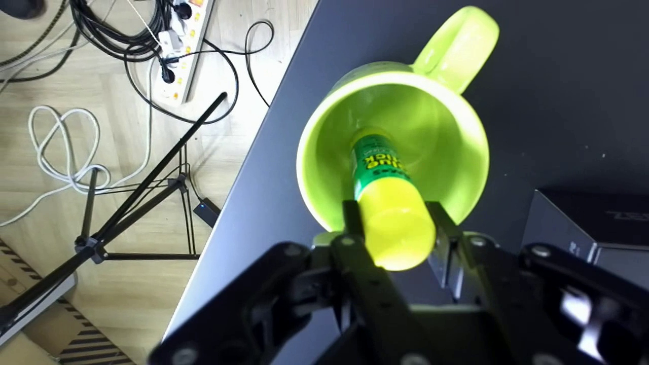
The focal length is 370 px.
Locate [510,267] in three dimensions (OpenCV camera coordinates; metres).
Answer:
(0.053, 0.024, 0.106)

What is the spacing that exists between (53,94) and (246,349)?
51.67 inches

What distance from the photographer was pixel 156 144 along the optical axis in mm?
1107

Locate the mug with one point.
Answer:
(457, 137)

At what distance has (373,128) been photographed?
24.4cm

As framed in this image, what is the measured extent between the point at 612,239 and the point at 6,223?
166.0cm

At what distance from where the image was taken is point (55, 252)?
1311mm

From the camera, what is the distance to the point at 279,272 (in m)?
0.109

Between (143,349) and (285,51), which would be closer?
(285,51)

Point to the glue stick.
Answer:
[372, 159]

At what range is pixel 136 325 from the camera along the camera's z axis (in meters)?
1.382

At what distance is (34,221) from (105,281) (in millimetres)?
309

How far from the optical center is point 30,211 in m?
1.257

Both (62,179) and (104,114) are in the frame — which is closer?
(104,114)

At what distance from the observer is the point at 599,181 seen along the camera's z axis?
0.833 feet

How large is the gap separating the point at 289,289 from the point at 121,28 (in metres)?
1.119

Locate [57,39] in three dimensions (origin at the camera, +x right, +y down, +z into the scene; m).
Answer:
(-0.745, -0.402, 1.030)

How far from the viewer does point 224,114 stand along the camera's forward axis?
104.5 cm

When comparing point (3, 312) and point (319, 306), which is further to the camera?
point (3, 312)
